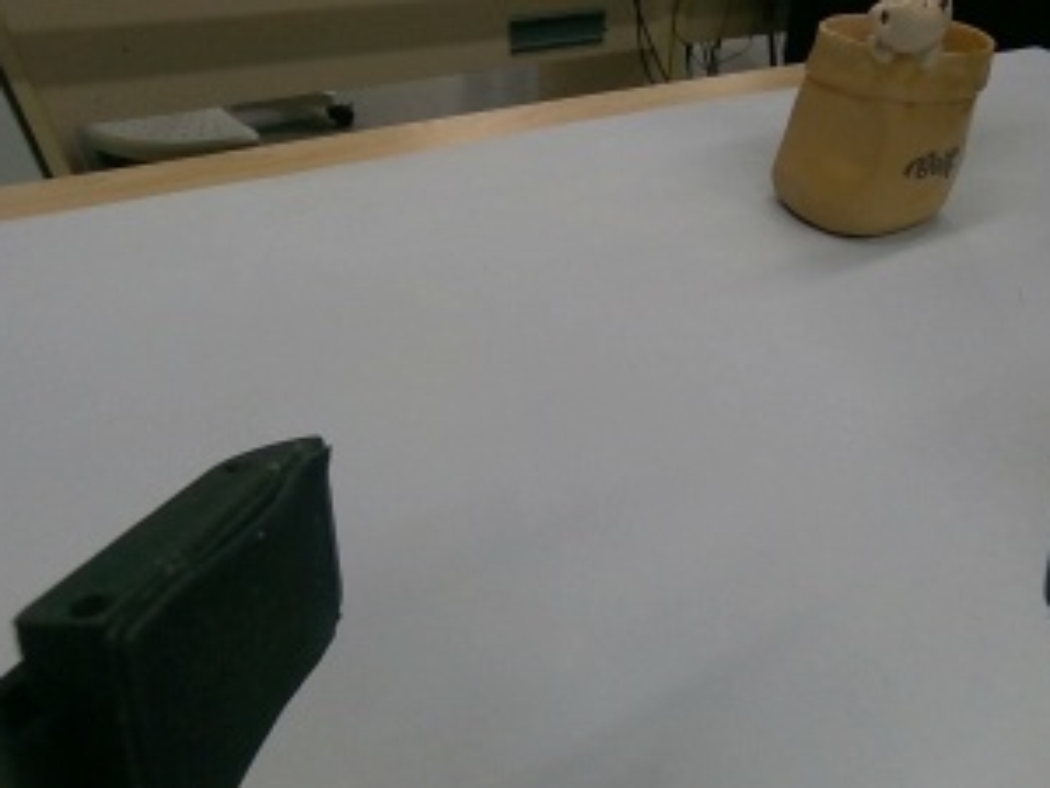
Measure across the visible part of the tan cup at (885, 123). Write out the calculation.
Real span ≈ 7.4 cm
Edges: (800, 96), (963, 148)
Apparent span = √((963 − 800)² + (148 − 96)²) = 171 px
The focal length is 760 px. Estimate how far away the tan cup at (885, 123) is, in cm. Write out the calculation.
Distance from the camera = focal length × real span / apparent span = 760 × 7.4 / 171 = 32.9 cm
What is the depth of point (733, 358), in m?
0.267
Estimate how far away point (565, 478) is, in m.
0.218
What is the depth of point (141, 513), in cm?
20.0
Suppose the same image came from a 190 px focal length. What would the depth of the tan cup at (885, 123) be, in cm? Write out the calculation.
Distance from the camera = focal length × real span / apparent span = 190 × 7.4 / 171 = 8.2 cm
